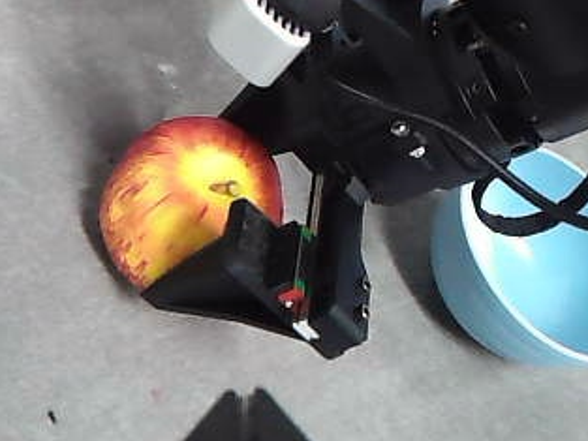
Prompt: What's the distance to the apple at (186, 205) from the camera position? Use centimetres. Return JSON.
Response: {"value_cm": 32.6}

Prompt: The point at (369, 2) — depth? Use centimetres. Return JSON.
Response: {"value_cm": 27.1}

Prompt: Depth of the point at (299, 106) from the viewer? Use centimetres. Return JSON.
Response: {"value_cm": 32.5}

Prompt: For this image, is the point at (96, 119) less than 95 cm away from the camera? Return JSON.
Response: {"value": true}

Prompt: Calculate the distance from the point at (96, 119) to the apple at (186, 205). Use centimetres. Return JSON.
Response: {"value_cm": 10.2}

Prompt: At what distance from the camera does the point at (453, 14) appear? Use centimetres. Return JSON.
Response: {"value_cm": 28.1}

